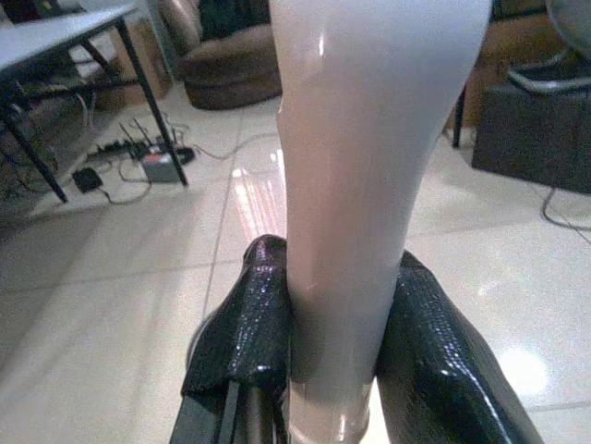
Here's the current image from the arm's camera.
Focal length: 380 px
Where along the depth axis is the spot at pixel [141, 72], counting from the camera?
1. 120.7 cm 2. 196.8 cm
1
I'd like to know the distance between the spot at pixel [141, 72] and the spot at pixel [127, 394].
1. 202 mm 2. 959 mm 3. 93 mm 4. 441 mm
2
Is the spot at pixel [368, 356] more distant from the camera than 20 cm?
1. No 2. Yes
1
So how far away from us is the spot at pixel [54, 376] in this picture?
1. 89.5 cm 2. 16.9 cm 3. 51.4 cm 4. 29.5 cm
1
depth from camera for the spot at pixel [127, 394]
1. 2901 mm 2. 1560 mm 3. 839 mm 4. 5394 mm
3
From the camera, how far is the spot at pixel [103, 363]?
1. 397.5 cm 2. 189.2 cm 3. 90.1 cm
3
